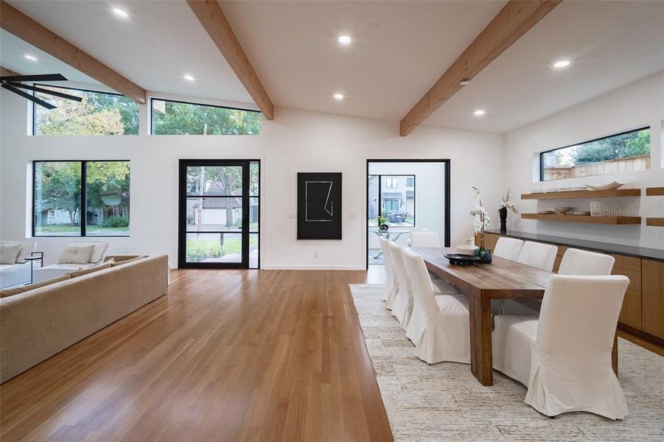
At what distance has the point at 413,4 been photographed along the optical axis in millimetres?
2580

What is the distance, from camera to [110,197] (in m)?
6.29

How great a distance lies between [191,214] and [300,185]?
93.3 inches

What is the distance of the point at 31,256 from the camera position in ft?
16.5

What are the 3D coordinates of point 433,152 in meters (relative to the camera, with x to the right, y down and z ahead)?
(2.09, -1.40, 6.07)

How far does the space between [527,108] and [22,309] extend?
6.29m

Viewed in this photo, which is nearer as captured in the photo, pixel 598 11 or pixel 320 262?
pixel 598 11

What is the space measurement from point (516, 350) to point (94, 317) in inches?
146

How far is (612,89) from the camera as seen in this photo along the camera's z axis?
3.71 m

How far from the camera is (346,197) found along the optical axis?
6.10m

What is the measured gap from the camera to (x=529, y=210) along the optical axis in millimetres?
5324

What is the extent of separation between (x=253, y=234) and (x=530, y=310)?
5002 mm

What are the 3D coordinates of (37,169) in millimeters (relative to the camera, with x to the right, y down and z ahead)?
(-6276, -1109, 6305)

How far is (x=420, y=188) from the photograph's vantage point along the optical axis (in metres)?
8.22

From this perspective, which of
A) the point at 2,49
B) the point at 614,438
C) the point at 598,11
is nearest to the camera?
the point at 614,438

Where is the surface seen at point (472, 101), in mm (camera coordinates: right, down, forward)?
(2124, -1807, 4457)

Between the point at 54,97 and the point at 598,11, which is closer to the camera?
the point at 598,11

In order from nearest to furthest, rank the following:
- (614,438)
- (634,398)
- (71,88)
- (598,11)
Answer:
(614,438) → (634,398) → (598,11) → (71,88)

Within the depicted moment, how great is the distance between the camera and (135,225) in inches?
242

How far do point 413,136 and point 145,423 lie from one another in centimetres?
592

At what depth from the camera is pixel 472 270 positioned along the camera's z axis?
8.48 feet

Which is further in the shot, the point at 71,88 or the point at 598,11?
the point at 71,88

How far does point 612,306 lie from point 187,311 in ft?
12.9
